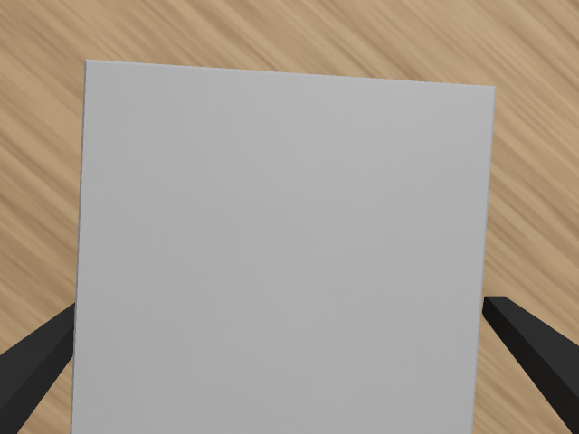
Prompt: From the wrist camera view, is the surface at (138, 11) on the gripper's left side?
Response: yes

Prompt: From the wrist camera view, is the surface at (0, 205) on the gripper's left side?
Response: yes

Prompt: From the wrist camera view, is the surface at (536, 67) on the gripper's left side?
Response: no

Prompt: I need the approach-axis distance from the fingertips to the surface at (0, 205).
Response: 19 millimetres

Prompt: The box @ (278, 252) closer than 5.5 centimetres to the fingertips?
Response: yes

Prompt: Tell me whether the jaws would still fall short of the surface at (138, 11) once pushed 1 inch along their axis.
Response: yes

